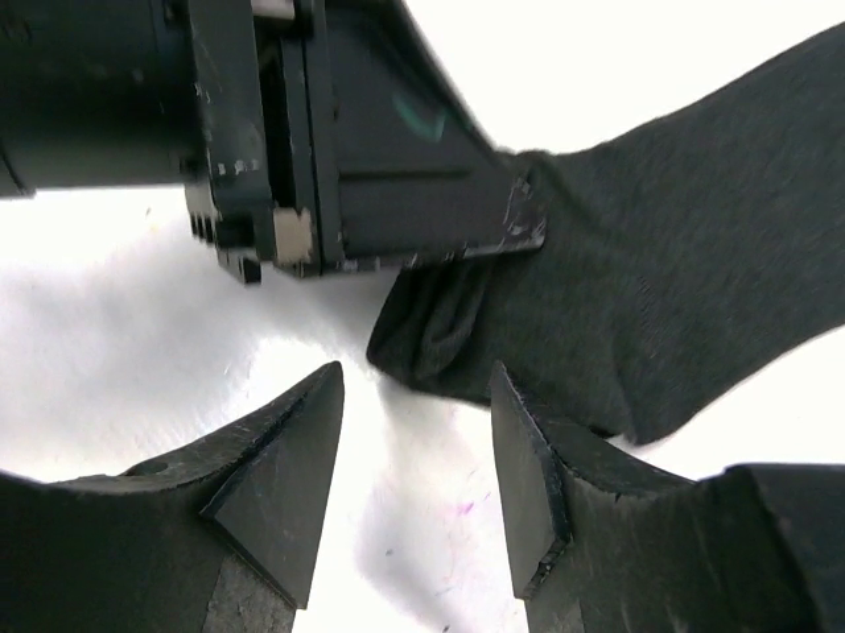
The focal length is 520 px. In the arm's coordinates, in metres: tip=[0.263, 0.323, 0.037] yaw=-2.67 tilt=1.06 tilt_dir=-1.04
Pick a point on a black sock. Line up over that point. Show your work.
Black sock: pixel (691, 260)
Going straight down, the gripper lands at: (425, 381)
Offset right in the image ≈ 0.087 m
Offset up in the image ≈ 0.039 m
Image right, in the arm's axes = (cos(yaw), sin(yaw)) = (cos(-2.67), sin(-2.67)) = (-0.891, -0.454)
Image up, in the arm's axes = (-sin(yaw), cos(yaw)) = (0.454, -0.891)
Move = offset right × image right + offset up × image up = 0.087 × (-0.891, -0.454) + 0.039 × (0.454, -0.891) = (-0.060, -0.074) m
Target = tip + move = (0.263, 0.323) + (-0.060, -0.074) = (0.203, 0.249) m
Distance to move = √((-0.060)² + (-0.074)²) = 0.095 m
Already lined up (within 0.02 m)? 0.095 ≥ 0.02, so no
